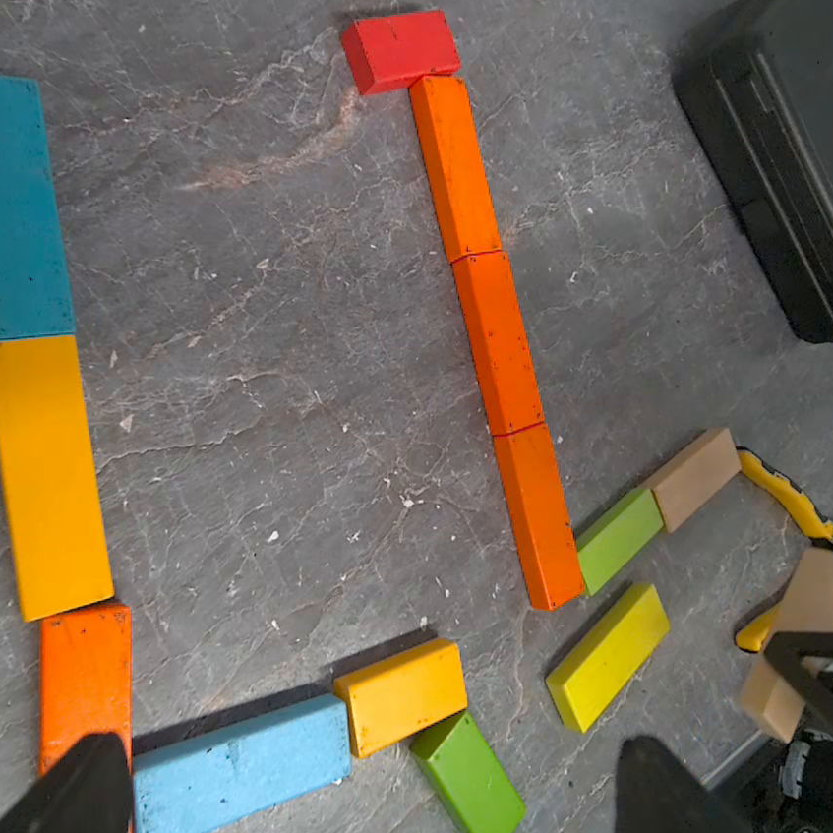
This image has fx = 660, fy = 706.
how long is the thing, the yellow block at (47, 460)
Answer in centimeters.
8.9

Camera-to-yellow block at (47, 460) range? Answer in centimeters.
23.0

Please tell me the depth of the pale blue block at (276, 755) as seen from the camera. Answer in centimeters.
26.0

